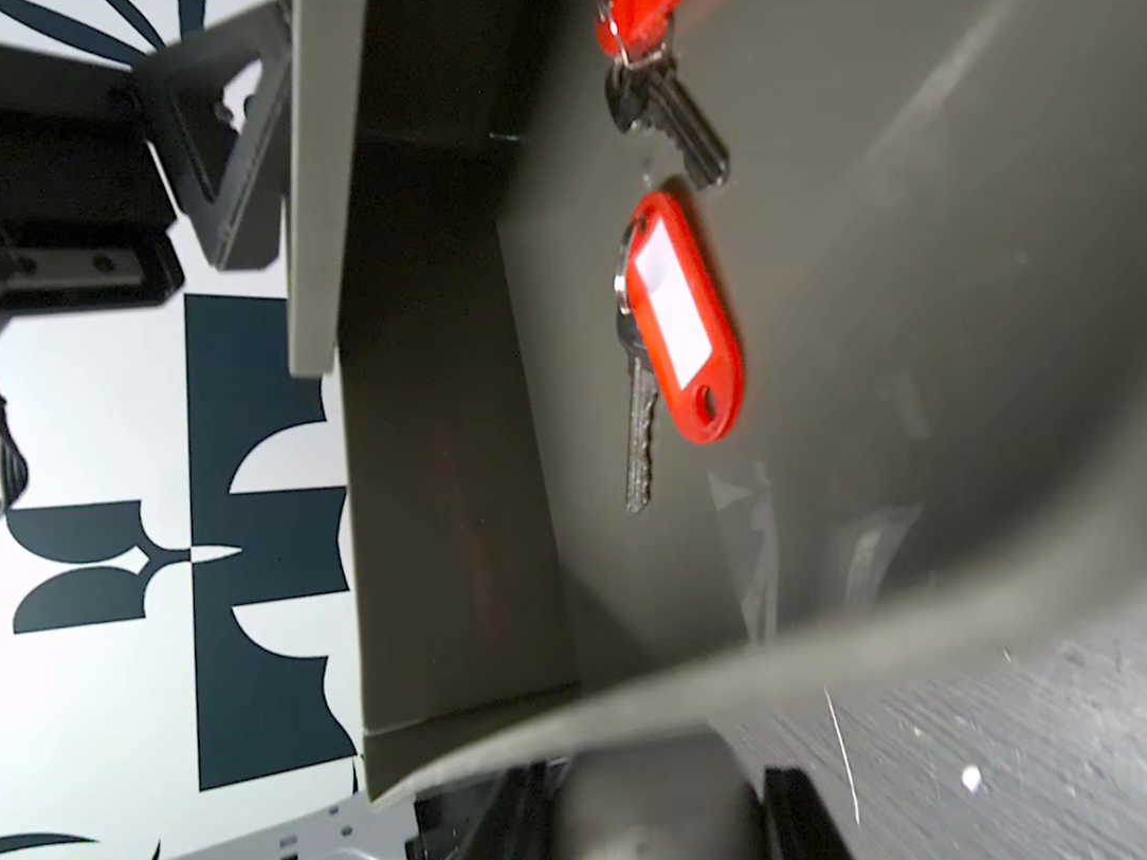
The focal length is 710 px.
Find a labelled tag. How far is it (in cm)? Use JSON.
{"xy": [674, 297], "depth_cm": 12.1}
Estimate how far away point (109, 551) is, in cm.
59.6
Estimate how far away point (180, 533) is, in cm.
62.0
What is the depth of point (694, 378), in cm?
12.1
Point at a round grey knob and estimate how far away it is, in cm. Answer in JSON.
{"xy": [653, 818], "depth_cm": 8.7}
